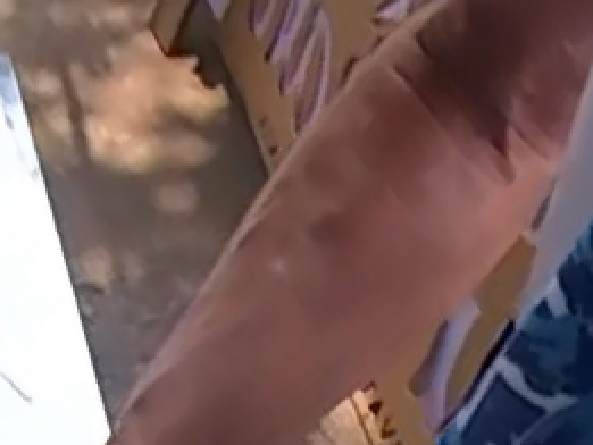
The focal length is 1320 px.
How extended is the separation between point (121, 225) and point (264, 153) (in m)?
0.287

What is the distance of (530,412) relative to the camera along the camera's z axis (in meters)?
0.281

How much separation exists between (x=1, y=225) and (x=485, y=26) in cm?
40.3

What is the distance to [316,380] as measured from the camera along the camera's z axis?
42.7 cm

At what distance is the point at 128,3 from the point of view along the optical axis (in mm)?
2301

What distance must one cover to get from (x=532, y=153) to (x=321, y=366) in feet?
0.360

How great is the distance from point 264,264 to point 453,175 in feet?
0.243

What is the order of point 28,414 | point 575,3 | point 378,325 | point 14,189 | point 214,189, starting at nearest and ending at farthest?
point 575,3, point 378,325, point 28,414, point 14,189, point 214,189

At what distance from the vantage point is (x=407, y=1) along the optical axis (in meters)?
1.693

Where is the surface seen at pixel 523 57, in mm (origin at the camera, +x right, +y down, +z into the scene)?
(73, -53, 424)

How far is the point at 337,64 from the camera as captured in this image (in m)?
1.850

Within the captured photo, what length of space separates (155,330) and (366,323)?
139.3cm

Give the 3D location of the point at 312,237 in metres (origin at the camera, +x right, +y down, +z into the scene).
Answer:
(0.005, 0.005, 0.431)

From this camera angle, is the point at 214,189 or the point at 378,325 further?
the point at 214,189

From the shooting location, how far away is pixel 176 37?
7.130ft

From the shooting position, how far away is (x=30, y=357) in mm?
688

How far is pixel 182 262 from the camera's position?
187.5 centimetres

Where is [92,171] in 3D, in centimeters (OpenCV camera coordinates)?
(-30.6, -7.6, 196.9)

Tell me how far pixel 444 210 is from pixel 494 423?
168 millimetres

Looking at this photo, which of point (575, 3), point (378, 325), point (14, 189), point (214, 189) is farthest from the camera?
point (214, 189)

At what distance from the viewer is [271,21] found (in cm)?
201.8

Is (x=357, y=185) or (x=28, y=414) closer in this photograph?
(x=357, y=185)

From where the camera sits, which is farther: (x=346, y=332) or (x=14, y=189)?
(x=14, y=189)
